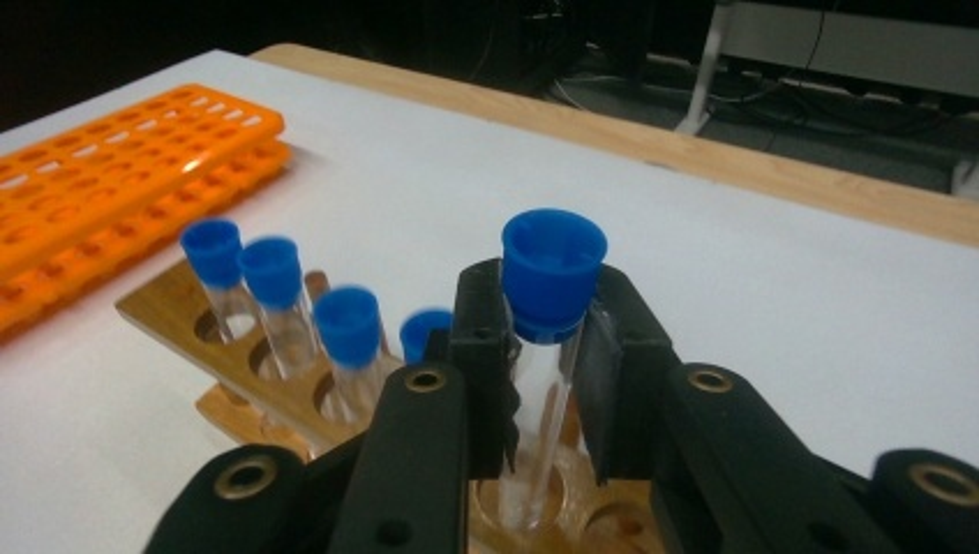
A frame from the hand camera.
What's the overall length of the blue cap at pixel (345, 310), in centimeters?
2.1 centimeters

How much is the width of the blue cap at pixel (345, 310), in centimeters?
1.4 centimeters

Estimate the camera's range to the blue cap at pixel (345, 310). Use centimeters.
12.9 centimeters

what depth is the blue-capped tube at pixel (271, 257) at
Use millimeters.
147 millimeters

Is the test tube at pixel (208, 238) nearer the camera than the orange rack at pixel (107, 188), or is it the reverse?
The test tube

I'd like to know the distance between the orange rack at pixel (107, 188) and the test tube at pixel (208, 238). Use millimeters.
227 millimeters

